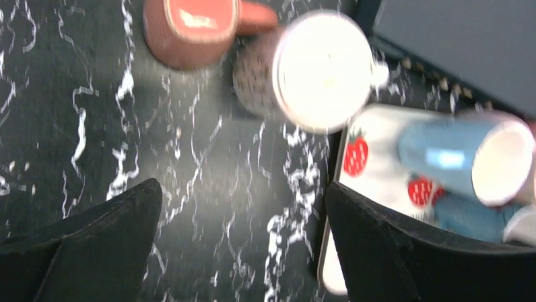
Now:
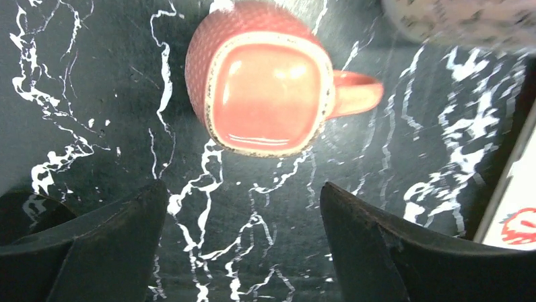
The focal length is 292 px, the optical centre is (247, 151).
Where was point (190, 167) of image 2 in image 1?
[95, 204]
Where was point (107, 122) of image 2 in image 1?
[27, 165]
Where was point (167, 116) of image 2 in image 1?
[79, 163]
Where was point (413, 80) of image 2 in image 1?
[261, 142]
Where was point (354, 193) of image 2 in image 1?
[229, 223]
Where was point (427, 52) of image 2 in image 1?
[267, 124]
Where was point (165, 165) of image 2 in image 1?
[74, 203]
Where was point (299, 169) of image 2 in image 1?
[185, 207]
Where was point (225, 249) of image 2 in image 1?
hidden
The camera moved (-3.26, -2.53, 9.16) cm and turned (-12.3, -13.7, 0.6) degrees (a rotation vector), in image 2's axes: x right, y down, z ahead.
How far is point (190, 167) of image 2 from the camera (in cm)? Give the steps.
Match in image 1: (95, 204)
Lens distortion: small
Corrected for the turn = (95, 204) rotated by (12.3, 13.7, -0.6) degrees = (177, 140)
Disparity in y = 140 - 167 = -27 px
Pixels from centre = 140 - 151 = -11 px
Depth = (focal length * move down - pixels from centre * move ahead) / disparity = (292 * (-2.53) - (-11) * 9.16) / (-27) = (-738.76 - (-100.76)) / (-27) = -638 / (-27) = 23.6 cm
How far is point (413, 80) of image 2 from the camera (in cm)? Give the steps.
Match in image 1: (261, 142)
Lens distortion: small
Corrected for the turn = (261, 142) rotated by (12.3, 13.7, -0.6) degrees = (335, 75)
Disparity in x = 335 - 413 = -78 px
Pixels from centre = 335 - 247 = 88 px
Depth = (focal length * move right - pixels from centre * move ahead) / disparity = (292 * (-3.26) - 88 * 9.16) / (-78) = (-951.92 - 806.08) / (-78) = -1758 / (-78) = 22.5 cm
